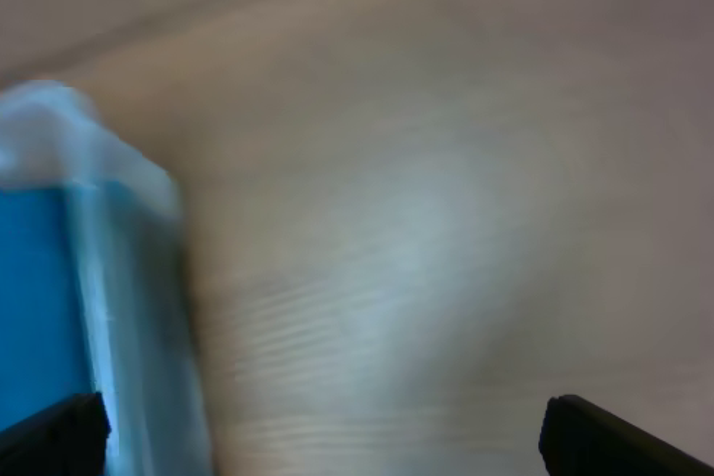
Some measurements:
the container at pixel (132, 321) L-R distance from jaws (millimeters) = 126 to the left
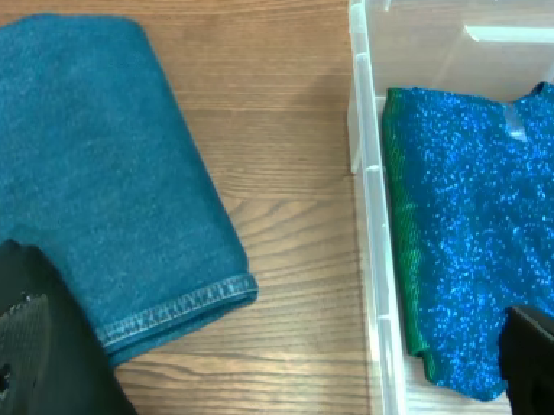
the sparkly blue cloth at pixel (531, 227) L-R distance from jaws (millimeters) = 192 to the right
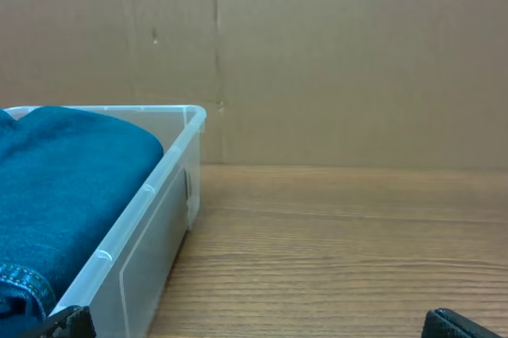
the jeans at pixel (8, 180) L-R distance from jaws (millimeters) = 215 to the left
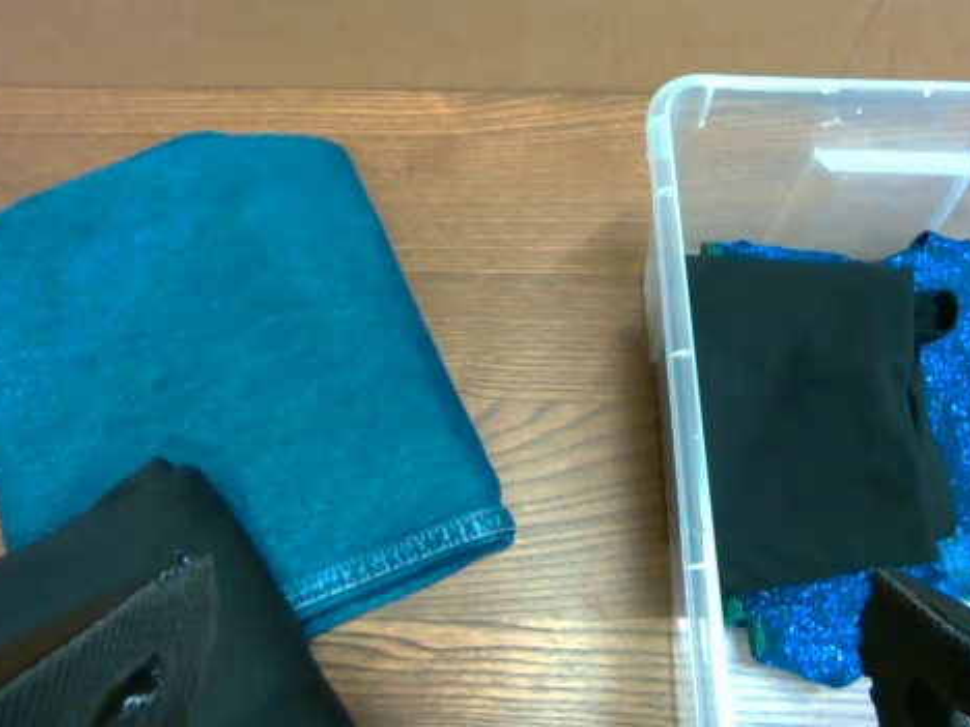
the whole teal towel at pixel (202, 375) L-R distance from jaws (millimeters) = 170 to the left
